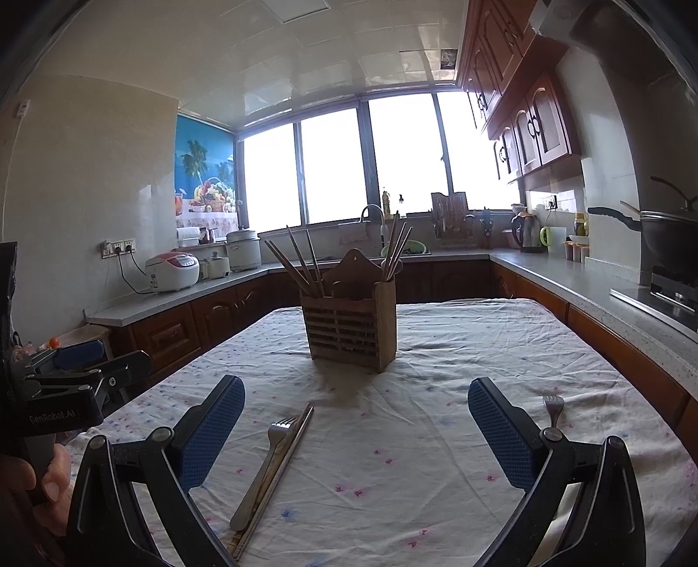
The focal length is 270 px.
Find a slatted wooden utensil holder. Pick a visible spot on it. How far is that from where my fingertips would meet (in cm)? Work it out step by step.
Where the fingertips would meet: at (356, 373), depth ≈ 12.9 cm
Slatted wooden utensil holder: at (352, 327), depth ≈ 41.2 cm
Ahead = object depth − fingertip depth = 41.2 − 12.9 = 28.3 cm
Right of the fingertips ≈ -0.4 cm
Down from the fingertips ≈ 0.7 cm
Distance = √(ahead² + right² + down²) = √(28.3² + (-0.4)² + 0.7²) = 28.3 cm
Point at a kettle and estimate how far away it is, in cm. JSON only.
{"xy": [524, 225], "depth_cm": 134.0}
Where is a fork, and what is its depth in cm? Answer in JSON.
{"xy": [277, 430], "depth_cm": 26.3}
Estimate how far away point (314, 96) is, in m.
1.94
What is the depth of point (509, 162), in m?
1.42
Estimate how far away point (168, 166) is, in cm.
141.5
